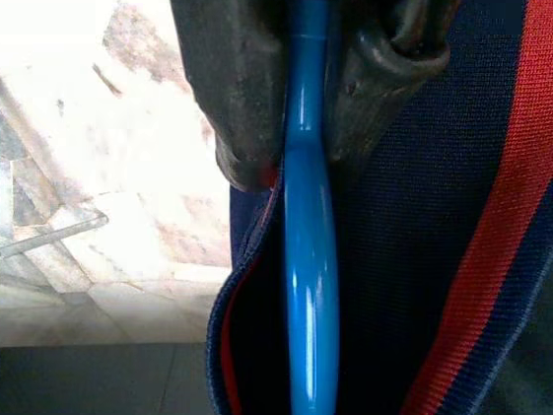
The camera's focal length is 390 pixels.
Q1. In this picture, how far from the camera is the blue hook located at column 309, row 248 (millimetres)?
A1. 67 mm.

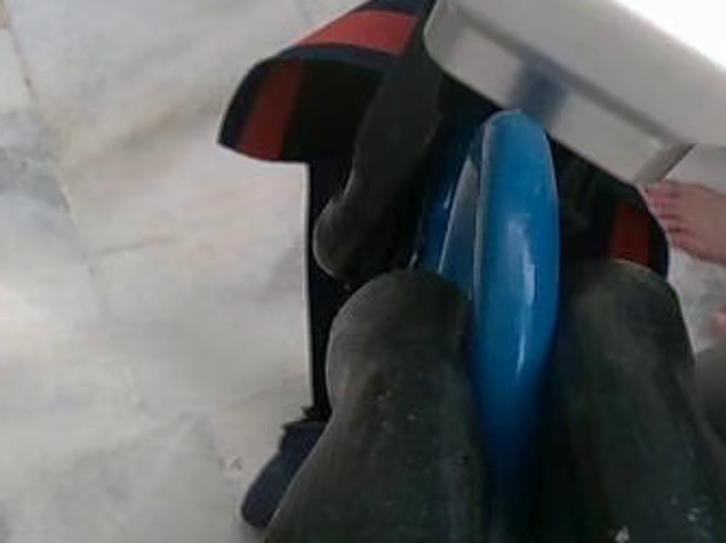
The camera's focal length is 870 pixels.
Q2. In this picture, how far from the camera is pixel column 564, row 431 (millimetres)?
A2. 73 mm.

